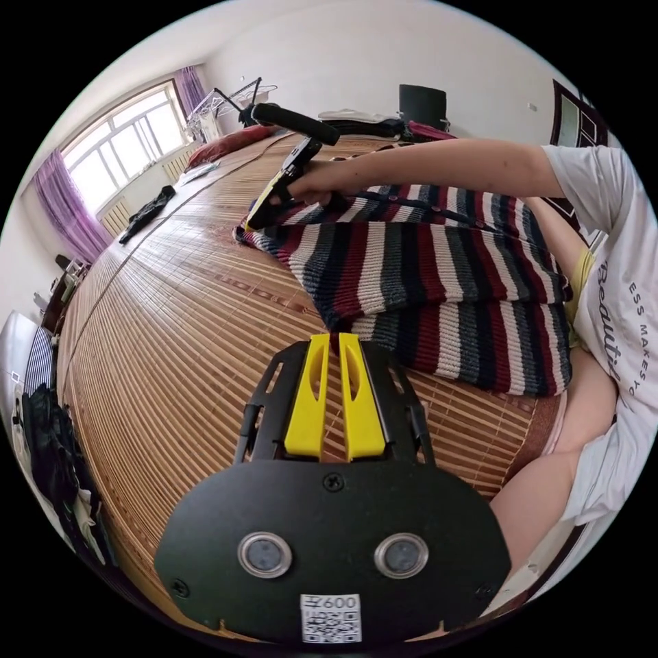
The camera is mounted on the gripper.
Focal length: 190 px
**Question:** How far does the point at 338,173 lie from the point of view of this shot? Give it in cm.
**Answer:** around 33.6 cm

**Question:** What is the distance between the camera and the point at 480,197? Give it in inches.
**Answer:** around 17.4 in

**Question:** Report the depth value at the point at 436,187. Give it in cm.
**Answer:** around 48.8 cm

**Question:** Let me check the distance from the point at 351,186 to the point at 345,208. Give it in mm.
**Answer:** around 91 mm

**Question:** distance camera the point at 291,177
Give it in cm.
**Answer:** around 35.0 cm

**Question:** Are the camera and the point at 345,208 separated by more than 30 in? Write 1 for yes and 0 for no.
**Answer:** 0

